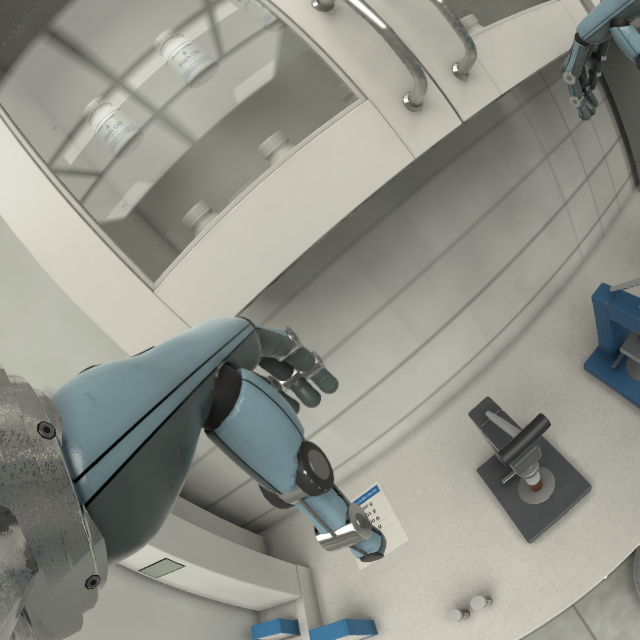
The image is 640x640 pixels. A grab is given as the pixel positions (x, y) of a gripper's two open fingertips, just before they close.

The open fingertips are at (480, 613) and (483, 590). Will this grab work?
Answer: Yes

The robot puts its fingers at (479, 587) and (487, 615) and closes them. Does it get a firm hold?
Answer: Yes

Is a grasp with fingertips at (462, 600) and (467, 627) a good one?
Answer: Yes

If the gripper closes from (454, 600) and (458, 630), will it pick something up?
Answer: Yes

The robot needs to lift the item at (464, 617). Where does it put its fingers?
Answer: [[458, 626], [459, 603]]

